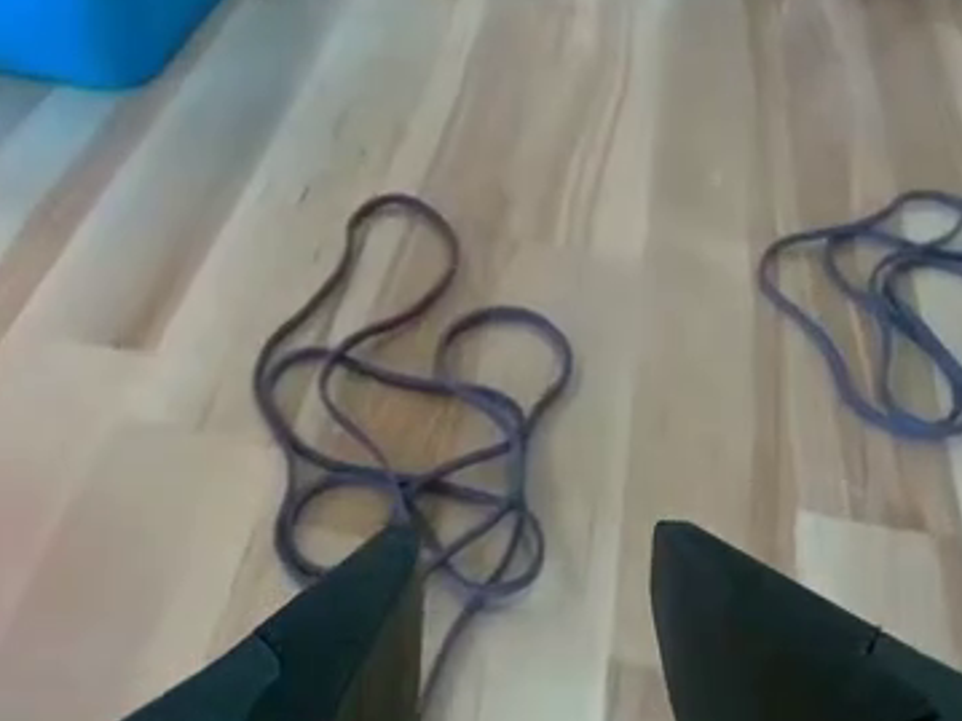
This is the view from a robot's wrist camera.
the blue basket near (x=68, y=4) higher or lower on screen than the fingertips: Higher.
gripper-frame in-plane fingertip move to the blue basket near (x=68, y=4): Left by 5.8 inches; up by 3.4 inches.
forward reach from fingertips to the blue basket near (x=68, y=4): 8.8 inches.
